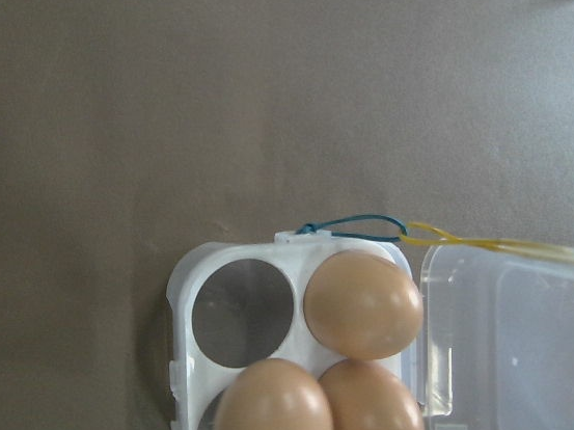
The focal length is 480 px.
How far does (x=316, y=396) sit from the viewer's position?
0.172m

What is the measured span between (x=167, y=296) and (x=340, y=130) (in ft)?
0.370

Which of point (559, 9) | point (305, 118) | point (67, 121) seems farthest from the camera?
point (559, 9)

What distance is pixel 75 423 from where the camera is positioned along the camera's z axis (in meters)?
0.190

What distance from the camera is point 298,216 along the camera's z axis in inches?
8.98

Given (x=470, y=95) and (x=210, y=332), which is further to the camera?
(x=470, y=95)

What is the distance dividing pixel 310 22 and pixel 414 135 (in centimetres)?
8.0

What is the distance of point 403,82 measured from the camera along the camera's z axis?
25.1cm

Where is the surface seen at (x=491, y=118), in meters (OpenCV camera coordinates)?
(0.117, -0.055, 0.278)

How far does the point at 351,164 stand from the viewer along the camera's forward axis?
24.0 cm

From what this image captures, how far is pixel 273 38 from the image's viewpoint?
0.219 m

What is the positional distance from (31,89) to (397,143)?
170 mm

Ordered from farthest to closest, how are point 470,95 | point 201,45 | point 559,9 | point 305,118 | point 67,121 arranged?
point 559,9, point 470,95, point 305,118, point 201,45, point 67,121

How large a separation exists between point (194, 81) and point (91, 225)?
74mm

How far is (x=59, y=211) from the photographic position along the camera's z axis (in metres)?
0.185

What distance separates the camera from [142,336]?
0.656 ft

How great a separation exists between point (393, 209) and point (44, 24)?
178 millimetres

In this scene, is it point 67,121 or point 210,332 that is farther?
point 210,332

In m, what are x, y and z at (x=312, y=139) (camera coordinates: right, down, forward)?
(0.012, -0.036, 0.230)

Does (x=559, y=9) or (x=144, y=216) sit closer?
(x=144, y=216)

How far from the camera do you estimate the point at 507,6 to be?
0.280 meters

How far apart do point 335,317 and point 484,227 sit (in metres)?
0.135

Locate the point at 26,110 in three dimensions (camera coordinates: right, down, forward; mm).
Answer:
(-98, -39, 178)
